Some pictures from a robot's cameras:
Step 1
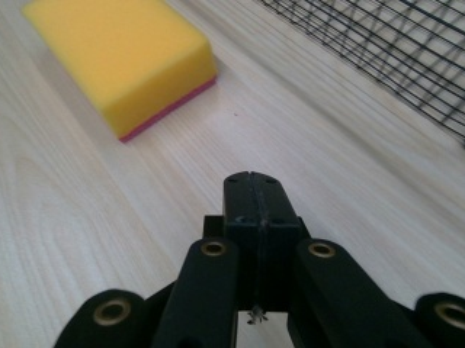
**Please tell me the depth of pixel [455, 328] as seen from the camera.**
5.2 cm.

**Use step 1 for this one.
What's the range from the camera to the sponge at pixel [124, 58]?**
16.1 cm.

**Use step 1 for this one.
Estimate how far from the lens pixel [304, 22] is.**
20.2 cm.

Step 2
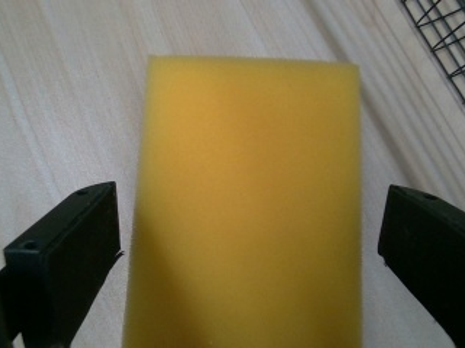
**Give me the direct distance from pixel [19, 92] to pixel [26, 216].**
5.4 cm.

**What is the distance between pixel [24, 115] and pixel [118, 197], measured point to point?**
5.5 cm.

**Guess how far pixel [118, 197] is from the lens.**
12.5 cm.

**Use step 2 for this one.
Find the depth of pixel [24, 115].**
12.9 cm.

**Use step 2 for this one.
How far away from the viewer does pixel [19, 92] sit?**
13.0 cm.

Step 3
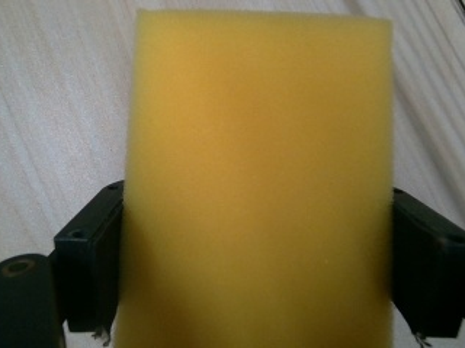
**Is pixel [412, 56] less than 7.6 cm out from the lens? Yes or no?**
No.

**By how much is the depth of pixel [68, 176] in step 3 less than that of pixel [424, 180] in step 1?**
4.3 cm.

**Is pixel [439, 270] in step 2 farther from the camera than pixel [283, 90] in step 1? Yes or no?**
No.

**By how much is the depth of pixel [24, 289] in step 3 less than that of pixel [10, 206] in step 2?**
6.8 cm.

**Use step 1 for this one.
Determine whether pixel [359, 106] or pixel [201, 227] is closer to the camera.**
Pixel [201, 227].

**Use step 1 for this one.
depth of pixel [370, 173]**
15.5 cm.

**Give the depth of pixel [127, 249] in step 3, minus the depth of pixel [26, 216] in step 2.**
-4.6 cm.

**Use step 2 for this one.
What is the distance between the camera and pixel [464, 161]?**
13.3 cm.

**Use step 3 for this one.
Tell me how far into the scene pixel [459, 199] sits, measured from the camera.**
11.5 cm.

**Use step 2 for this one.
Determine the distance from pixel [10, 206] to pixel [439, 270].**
14.5 cm.

